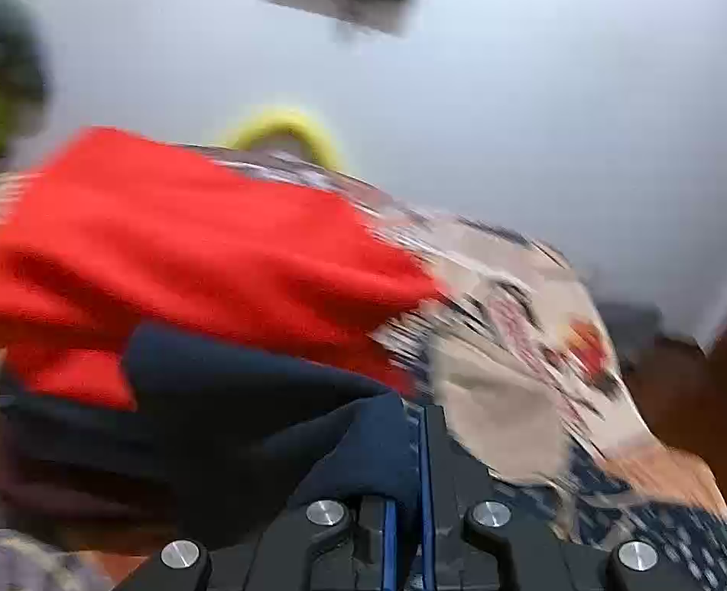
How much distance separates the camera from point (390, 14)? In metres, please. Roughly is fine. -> 1.19 metres.
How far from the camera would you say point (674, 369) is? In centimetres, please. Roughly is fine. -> 185 centimetres.
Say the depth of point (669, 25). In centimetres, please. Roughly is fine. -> 116 centimetres.
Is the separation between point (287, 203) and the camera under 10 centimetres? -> No.
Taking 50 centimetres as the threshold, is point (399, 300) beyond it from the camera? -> No.
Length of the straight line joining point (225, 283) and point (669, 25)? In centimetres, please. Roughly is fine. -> 174 centimetres.
